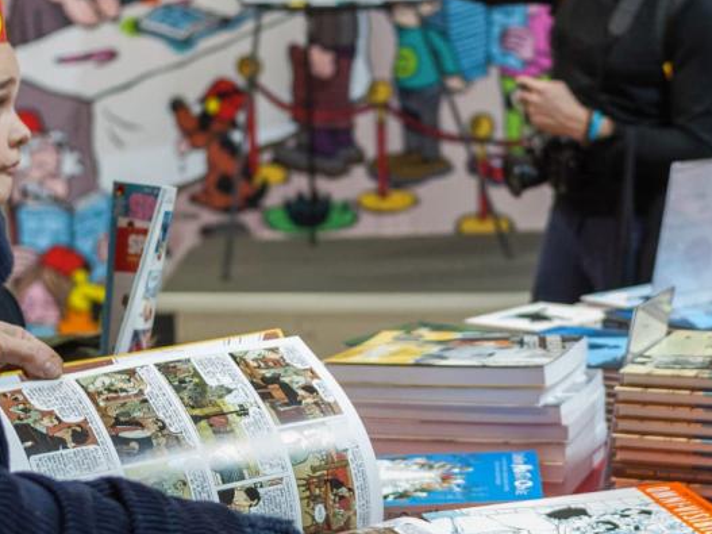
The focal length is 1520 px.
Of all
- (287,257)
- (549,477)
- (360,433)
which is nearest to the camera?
(360,433)

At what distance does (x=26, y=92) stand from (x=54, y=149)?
0.72 ft

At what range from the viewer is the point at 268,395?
4.34ft

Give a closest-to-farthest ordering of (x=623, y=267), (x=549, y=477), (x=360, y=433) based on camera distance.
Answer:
1. (x=360, y=433)
2. (x=549, y=477)
3. (x=623, y=267)

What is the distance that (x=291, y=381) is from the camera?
1.34m

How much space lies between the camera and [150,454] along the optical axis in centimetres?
125

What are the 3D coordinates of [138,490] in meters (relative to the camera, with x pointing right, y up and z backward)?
(-0.12, -0.12, -0.84)

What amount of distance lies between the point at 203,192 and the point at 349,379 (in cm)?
367

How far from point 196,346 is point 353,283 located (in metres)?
3.07

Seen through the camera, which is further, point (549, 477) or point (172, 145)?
point (172, 145)

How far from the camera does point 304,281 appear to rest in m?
4.51

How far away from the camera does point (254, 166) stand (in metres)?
5.20

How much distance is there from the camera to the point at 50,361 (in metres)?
1.37

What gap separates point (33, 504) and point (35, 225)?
4.65 meters

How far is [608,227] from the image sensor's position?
309 cm

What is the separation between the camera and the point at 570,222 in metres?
3.16

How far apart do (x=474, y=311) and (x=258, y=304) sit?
614 millimetres

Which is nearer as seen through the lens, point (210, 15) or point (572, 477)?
point (572, 477)

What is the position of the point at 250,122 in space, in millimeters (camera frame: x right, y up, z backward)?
(-356, 490, -5171)

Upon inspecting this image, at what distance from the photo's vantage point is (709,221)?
7.09 feet

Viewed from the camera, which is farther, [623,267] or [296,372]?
[623,267]

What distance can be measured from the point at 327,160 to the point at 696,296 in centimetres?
313

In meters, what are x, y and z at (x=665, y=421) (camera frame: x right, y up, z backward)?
(0.31, -0.15, -1.50)
